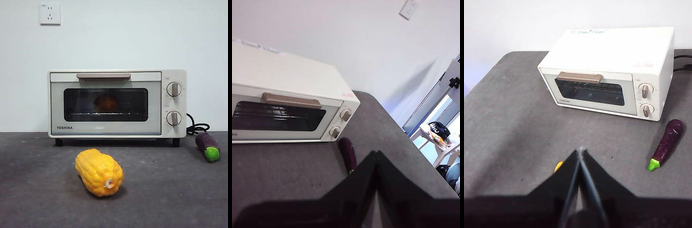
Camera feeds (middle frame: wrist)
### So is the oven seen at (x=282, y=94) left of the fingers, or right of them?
left

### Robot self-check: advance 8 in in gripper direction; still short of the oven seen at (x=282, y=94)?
yep

